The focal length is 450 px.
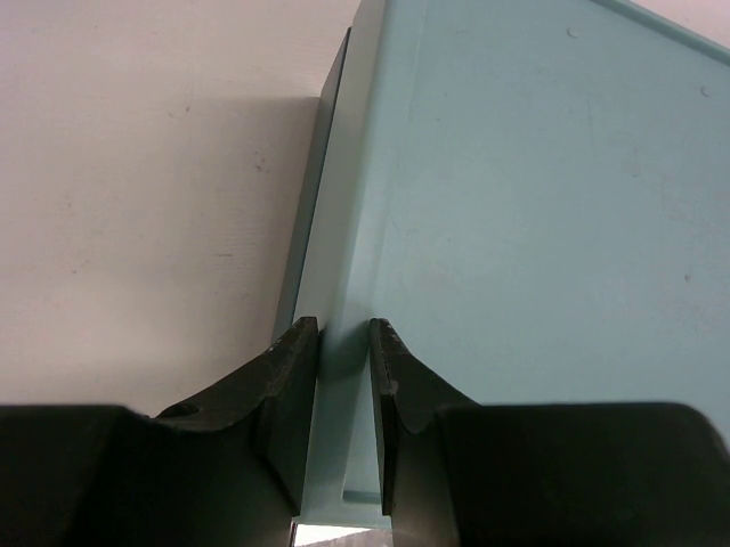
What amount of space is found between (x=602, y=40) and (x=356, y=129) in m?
0.128

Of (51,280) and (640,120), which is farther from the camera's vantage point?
(51,280)

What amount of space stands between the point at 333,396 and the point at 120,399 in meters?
0.195

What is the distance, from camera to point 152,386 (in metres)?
0.275

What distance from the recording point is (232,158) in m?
0.301

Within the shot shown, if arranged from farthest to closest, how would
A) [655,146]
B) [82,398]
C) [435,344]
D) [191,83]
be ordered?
[191,83]
[82,398]
[655,146]
[435,344]

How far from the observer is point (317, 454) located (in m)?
0.136

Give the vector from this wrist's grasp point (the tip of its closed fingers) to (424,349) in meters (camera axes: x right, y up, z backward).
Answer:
(0.026, -0.008, -0.008)

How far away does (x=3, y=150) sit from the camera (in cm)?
26.3

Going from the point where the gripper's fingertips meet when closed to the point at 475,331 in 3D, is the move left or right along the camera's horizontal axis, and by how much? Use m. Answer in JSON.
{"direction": "right", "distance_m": 0.045}

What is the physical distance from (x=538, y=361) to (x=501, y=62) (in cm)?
12.0

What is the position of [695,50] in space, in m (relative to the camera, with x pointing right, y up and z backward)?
(0.160, 0.112, -0.216)

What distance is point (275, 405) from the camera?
7.8cm

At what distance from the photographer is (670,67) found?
0.686 feet

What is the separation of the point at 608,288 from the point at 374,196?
11.0cm

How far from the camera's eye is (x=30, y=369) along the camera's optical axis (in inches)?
10.10

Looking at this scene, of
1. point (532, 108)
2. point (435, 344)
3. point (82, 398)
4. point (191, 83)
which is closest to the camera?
point (435, 344)

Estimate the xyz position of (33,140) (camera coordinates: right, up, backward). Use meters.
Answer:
(-0.203, 0.085, -0.268)

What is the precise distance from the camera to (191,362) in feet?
0.927

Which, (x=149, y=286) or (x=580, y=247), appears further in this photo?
(x=149, y=286)

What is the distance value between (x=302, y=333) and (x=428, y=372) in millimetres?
42

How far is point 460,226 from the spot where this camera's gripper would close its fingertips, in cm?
5.6

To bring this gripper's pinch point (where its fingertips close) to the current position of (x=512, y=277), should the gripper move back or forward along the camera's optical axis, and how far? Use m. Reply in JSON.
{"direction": "forward", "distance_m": 0.021}

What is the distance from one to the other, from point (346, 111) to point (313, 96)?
155mm

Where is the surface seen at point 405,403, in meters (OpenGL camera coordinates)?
(0.007, -0.022, -0.078)

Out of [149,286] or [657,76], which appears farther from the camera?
[149,286]

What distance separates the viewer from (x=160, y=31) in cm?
29.4
